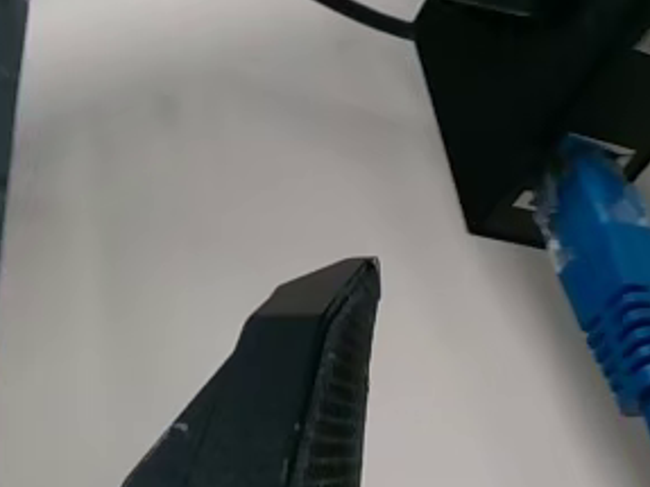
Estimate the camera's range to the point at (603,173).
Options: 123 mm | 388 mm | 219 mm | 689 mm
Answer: 123 mm
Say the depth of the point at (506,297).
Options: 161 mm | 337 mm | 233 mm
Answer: 233 mm
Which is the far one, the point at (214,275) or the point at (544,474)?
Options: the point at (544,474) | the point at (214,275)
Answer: the point at (214,275)
